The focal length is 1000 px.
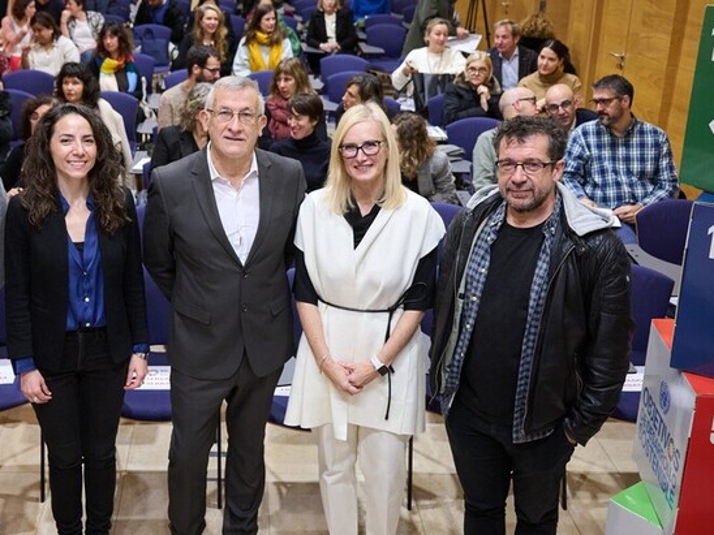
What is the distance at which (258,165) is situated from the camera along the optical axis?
133 inches

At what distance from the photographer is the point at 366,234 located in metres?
3.25

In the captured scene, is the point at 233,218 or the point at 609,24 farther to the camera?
the point at 609,24

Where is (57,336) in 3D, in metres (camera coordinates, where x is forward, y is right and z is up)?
(3.26, -0.99, -0.23)

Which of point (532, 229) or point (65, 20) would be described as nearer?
point (532, 229)

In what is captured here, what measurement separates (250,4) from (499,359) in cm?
1081

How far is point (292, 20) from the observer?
512 inches

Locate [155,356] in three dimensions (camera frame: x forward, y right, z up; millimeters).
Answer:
(4532, -921, -405)

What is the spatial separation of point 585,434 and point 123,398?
1.67 m

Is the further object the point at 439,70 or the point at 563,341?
the point at 439,70

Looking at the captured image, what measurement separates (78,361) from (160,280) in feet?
1.28

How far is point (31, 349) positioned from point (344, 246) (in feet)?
3.59

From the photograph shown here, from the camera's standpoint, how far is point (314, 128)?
5165 mm

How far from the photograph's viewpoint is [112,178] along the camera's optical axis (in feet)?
10.8

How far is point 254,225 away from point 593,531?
2.01 meters

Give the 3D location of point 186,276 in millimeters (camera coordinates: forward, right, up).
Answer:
(3340, -572, -31)

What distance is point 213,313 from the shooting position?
3308 millimetres

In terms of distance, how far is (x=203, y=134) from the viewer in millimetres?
5287

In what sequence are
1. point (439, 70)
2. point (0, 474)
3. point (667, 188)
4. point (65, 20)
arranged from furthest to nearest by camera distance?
point (65, 20), point (439, 70), point (667, 188), point (0, 474)

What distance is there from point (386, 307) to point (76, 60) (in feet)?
20.3

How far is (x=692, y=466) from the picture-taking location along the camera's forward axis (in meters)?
3.10

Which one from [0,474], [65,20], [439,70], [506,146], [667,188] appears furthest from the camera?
[65,20]

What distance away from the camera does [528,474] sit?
3192mm
